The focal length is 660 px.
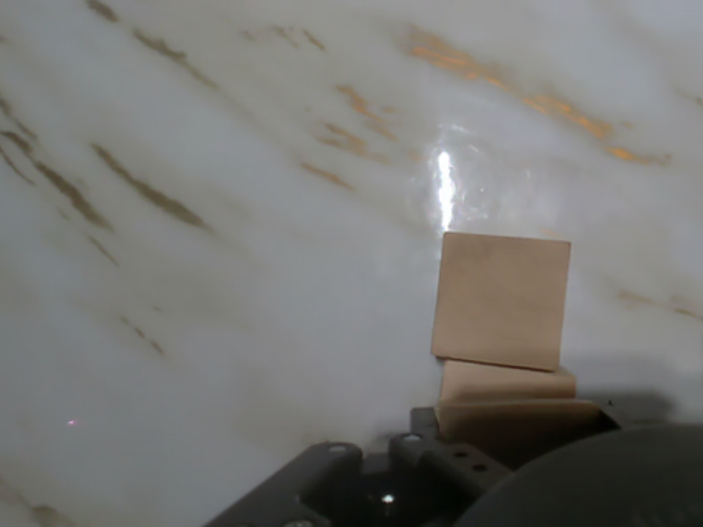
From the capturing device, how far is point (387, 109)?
0.31m

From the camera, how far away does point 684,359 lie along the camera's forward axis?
0.28 m

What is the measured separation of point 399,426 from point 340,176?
0.12 metres

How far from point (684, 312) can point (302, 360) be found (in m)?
0.17

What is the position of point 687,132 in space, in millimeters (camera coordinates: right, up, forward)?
(148, 58, 282)

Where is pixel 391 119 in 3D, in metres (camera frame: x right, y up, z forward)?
(0.019, 0.067, 0.306)

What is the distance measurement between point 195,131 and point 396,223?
4.17 inches

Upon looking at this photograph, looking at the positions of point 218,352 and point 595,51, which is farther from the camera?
point 218,352

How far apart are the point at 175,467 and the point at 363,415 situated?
92 millimetres

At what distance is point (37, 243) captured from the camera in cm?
33.4

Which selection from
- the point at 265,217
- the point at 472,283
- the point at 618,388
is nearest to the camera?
the point at 472,283

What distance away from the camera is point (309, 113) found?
31.3 centimetres

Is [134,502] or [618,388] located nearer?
[618,388]

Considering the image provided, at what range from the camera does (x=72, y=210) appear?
33.2cm

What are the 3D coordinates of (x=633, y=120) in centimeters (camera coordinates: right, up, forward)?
(12.5, 6.3, 28.7)

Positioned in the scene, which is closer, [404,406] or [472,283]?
[472,283]

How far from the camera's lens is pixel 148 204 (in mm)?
325

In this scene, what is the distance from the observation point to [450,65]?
0.30 meters

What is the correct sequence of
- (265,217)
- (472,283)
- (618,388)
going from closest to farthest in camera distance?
(472,283) < (618,388) < (265,217)

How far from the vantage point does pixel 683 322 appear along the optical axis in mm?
280

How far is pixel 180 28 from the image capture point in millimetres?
326

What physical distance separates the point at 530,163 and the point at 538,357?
97 millimetres

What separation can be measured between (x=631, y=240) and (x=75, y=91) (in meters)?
0.27
